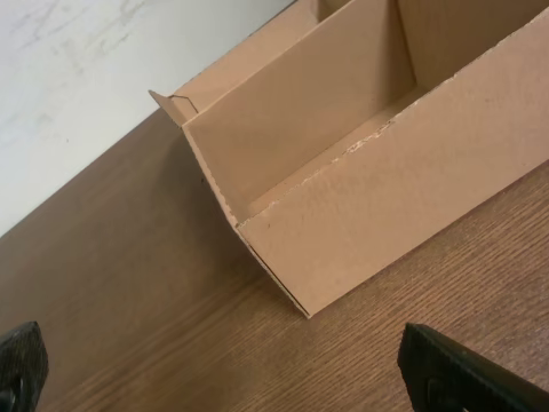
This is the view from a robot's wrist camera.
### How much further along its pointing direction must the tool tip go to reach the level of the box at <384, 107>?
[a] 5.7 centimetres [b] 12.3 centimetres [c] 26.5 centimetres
c

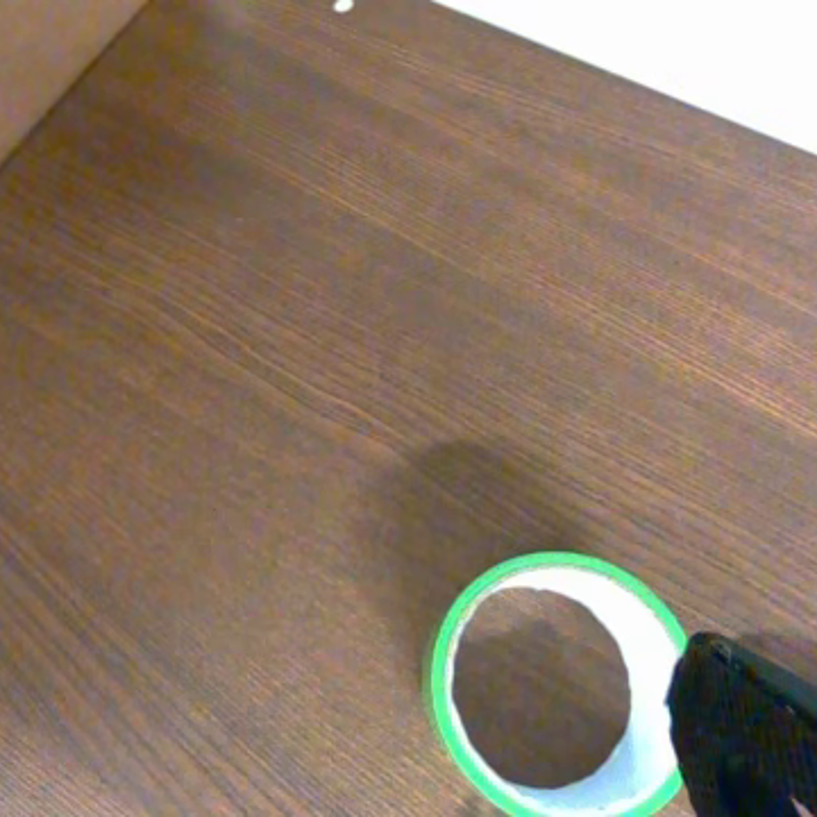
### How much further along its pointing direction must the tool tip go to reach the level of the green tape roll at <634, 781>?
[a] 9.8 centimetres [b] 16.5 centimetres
a

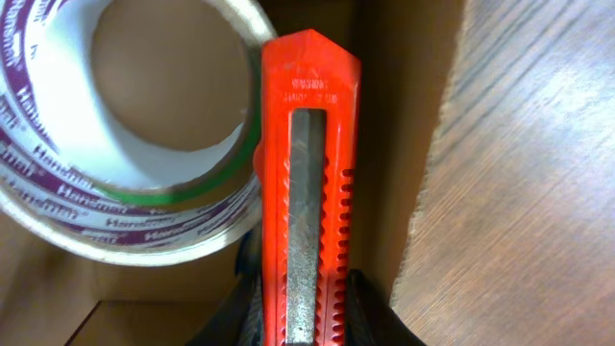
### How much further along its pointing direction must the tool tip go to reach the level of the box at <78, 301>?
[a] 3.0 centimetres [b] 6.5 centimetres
b

